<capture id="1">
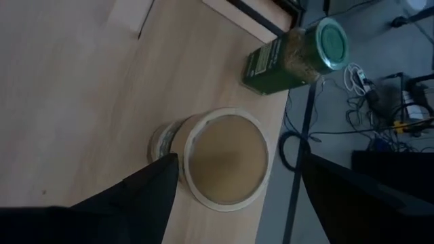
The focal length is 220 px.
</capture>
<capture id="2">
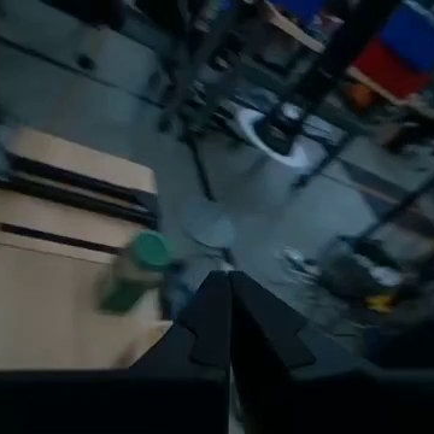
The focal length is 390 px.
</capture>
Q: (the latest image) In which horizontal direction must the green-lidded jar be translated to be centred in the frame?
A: right
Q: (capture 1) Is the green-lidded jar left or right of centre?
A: right
